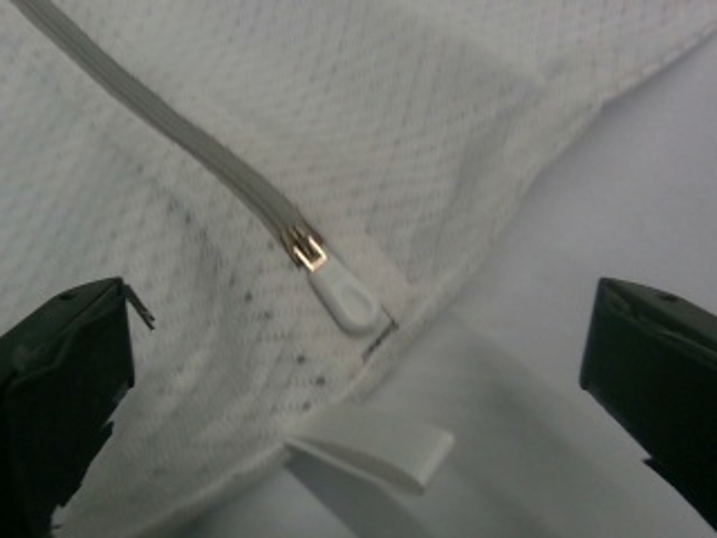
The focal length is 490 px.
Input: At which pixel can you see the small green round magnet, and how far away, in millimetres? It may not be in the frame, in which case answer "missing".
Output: missing
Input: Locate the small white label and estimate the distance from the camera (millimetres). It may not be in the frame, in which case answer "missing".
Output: (375, 456), 100 mm
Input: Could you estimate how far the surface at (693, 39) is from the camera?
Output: 170 mm.
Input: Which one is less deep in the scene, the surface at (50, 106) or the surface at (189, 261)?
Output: The surface at (189, 261).
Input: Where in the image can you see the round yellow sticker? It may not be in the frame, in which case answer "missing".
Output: missing
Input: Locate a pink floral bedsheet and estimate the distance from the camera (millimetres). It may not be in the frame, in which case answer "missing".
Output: missing
